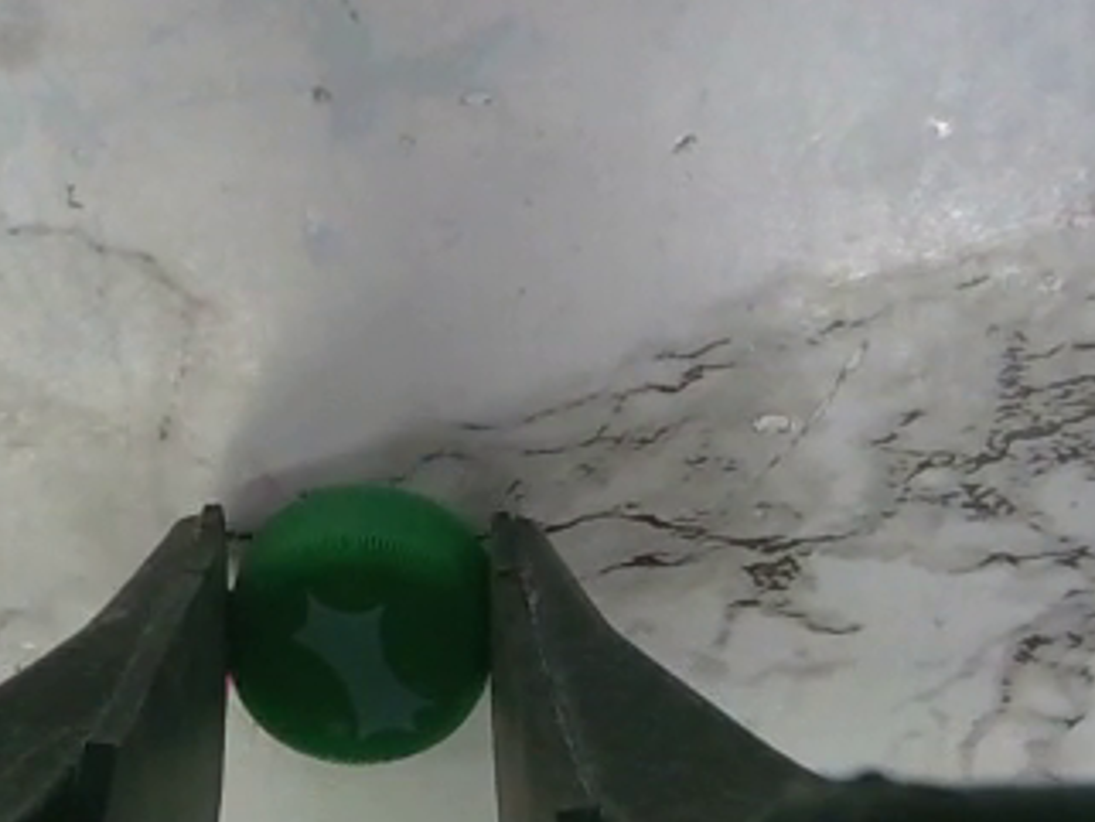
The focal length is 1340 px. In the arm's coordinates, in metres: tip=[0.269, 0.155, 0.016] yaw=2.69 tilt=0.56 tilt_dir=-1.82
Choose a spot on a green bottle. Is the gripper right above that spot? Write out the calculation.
Green bottle: at (366, 578)
Where the gripper would land: (374, 556)
Offset right in the image: about 0.000 m
Offset up in the image: about 0.002 m
Image right, in the arm's axes = (cos(yaw), sin(yaw)) = (cos(2.69), sin(2.69)) = (-0.900, 0.436)
Image up, in the arm's axes = (-sin(yaw), cos(yaw)) = (-0.436, -0.900)
Move = offset right * image right + offset up * image up = 0.000 * (-0.900, 0.436) + 0.002 * (-0.436, -0.900) = (-0.001, -0.002) m
Target = tip + move = (0.269, 0.155) + (-0.001, -0.002) = (0.268, 0.153) m
Distance to move = sqrt((-0.001)^2 + (-0.002)^2) = 0.002 m
Lined up (within 0.02 m)? 0.002 < 0.02, so yes
